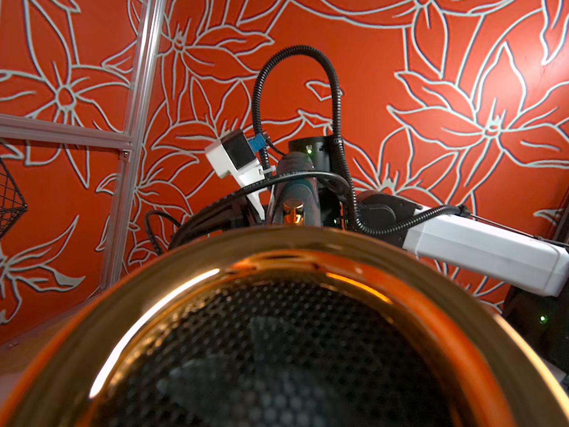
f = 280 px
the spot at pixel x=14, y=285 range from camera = 0.541m
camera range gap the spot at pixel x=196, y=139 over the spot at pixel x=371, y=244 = 0.629m
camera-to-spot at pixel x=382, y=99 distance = 0.600m
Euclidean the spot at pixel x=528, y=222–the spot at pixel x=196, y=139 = 0.774m
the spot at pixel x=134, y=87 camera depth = 0.673m
